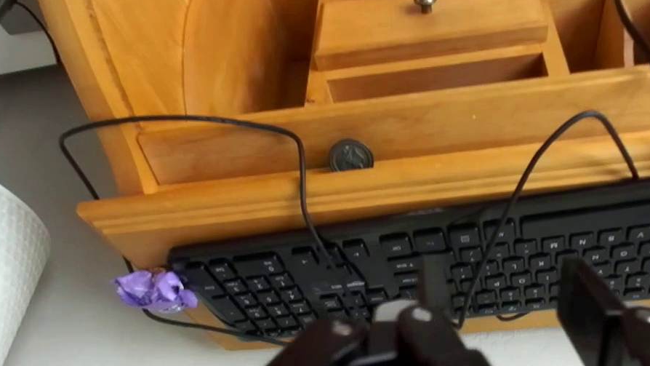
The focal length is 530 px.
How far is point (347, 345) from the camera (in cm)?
11.2
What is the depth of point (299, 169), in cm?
38.6
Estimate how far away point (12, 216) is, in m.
0.514
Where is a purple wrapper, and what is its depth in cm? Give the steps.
Pixel: (156, 289)
Edge pixels: (116, 290), (194, 292)
Span in pixels = √((194 - 116)² + (292 - 290)²) = 78 px
Physical span ≈ 6.2 cm
Depth = focal length × physical span / span in pixels = 530 × 6.2 / 78 = 42.1 cm
